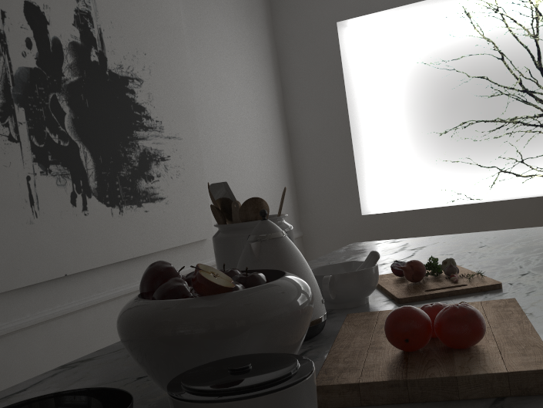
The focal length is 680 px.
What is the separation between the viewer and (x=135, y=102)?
322 cm

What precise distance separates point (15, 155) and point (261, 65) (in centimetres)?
222

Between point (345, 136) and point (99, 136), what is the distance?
6.47 ft

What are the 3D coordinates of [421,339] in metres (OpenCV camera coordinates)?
(0.20, 0.18, 0.90)

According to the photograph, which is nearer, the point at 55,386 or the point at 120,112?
the point at 55,386

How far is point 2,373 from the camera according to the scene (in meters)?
2.44

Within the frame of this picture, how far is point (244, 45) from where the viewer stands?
4.28 metres

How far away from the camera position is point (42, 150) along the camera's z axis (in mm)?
2677

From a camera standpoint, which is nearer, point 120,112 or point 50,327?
point 50,327

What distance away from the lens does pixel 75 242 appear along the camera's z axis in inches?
109

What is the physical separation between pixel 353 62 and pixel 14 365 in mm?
3049

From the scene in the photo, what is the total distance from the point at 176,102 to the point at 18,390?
251 cm

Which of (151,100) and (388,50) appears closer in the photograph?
(151,100)

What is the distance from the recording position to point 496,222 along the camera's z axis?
4.11 m

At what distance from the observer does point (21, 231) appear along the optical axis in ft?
8.33

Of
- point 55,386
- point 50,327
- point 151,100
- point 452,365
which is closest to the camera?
point 452,365

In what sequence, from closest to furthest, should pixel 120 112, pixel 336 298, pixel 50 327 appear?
pixel 336 298, pixel 50 327, pixel 120 112

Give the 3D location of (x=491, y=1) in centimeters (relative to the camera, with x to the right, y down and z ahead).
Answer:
(141, -129, 439)

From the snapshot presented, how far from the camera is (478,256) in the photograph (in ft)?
6.07

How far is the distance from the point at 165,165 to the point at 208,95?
2.17ft

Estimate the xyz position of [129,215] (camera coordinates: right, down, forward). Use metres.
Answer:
(-0.64, 0.05, 3.08)

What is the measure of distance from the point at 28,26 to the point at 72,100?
1.08 ft

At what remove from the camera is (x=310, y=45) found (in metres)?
4.56
